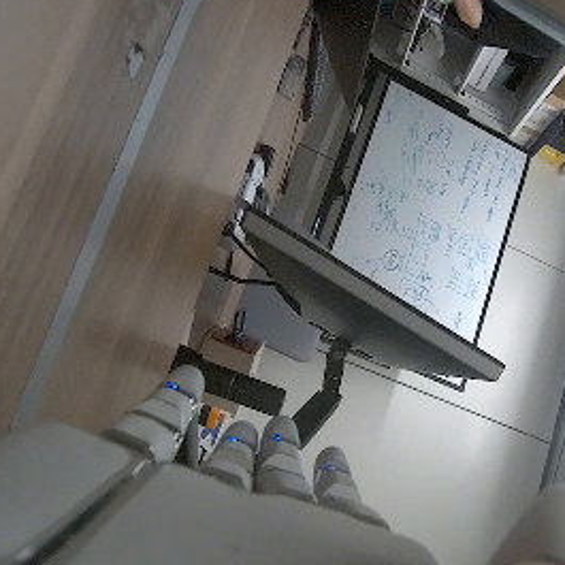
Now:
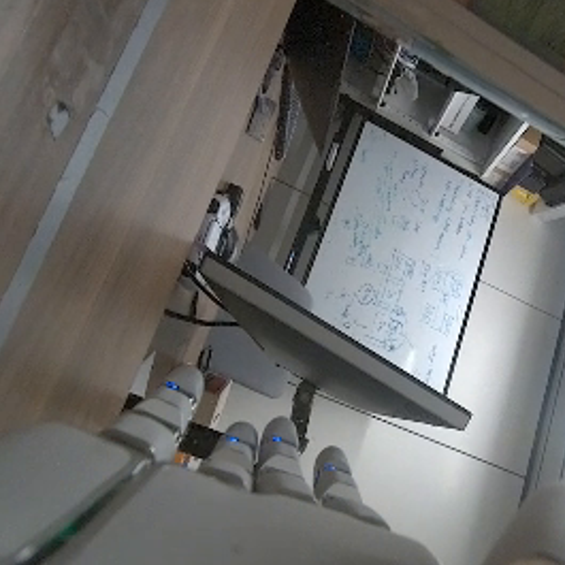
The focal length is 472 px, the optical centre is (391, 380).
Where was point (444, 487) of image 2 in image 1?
[467, 453]
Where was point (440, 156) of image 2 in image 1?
[466, 116]
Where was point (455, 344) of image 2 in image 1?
[480, 310]
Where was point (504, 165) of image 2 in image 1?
[533, 123]
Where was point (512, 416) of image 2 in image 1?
[538, 382]
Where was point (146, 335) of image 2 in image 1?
[193, 290]
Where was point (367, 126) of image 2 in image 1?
[392, 87]
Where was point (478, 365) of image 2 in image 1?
[504, 331]
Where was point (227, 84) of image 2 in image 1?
[268, 34]
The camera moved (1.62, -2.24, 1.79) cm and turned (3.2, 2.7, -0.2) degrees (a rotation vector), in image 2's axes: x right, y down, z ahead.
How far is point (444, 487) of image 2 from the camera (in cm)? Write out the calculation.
Match in image 1: (467, 453)
Lens distortion: small, but non-square pixels can throw off triangulation
Estimated depth ~ 233.0 cm
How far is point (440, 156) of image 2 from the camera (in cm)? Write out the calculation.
Match in image 1: (466, 116)
Lens distortion: small, but non-square pixels can throw off triangulation
Estimated depth ~ 216.9 cm
